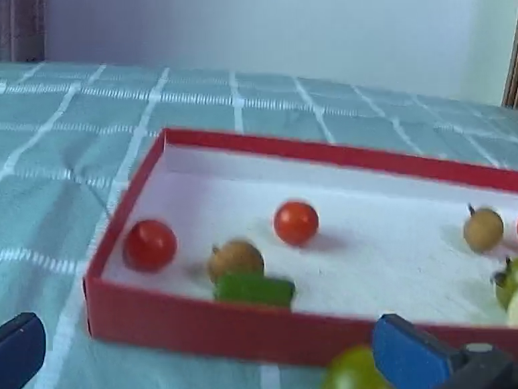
What's the camera depth reading for the red tomato at [151, 242]? Report lengths in cm.
Answer: Estimated at 25 cm.
What's the camera depth reading for the red tray? Report lengths in cm.
Answer: Estimated at 29 cm.
I'm curious how wide the red tomato at [151, 242] is. Report lengths in cm.
Answer: That'd be about 3 cm.
